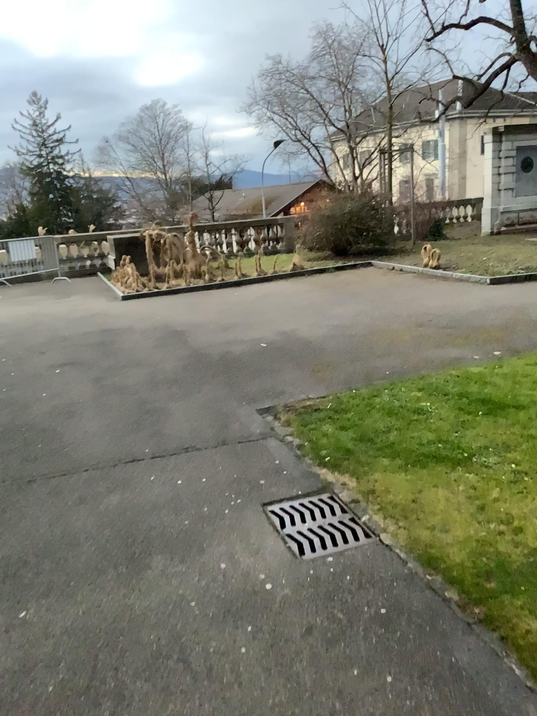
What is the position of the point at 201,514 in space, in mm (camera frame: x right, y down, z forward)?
(-331, 825, 2986)

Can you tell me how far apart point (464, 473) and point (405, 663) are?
1356 mm

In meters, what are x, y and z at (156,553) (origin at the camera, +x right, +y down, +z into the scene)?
(-0.50, 0.91, 2.67)

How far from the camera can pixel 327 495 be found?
3.11 meters

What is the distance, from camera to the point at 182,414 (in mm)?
4422

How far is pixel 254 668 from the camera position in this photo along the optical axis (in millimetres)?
1981

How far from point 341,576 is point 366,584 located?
0.37 ft

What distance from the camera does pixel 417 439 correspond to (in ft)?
11.8

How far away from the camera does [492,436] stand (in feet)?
11.5

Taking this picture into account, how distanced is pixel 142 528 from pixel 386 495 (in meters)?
1.22

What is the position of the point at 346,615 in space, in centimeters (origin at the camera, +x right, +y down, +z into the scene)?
(29, 98, 219)

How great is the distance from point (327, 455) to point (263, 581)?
4.03 ft

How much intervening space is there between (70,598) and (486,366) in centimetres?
370

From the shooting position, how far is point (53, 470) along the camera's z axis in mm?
3572

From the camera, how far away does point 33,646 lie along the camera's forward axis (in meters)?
2.14

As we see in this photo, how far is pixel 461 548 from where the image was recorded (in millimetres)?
2502

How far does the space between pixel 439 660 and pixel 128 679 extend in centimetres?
103

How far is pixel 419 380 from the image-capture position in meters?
4.67
